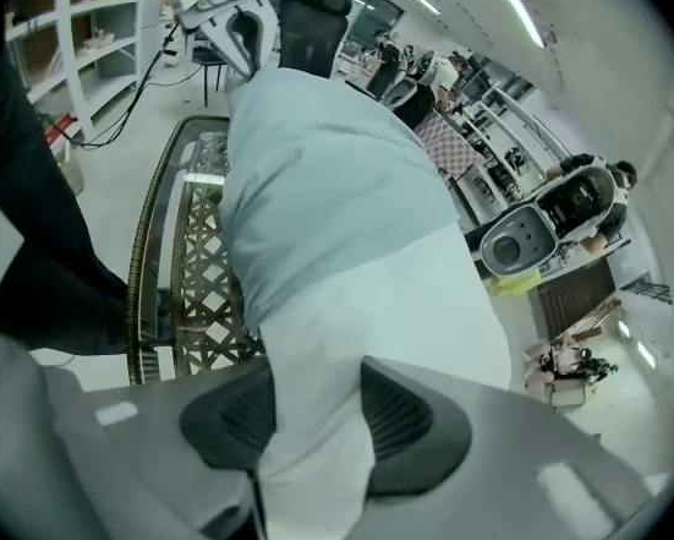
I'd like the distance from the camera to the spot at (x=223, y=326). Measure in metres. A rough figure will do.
0.19 m
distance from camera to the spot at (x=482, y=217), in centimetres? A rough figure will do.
260 cm
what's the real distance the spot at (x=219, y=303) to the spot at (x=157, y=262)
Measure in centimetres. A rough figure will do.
10 cm
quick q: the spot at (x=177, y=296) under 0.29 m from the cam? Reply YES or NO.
YES
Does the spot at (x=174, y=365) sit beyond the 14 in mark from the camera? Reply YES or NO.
NO
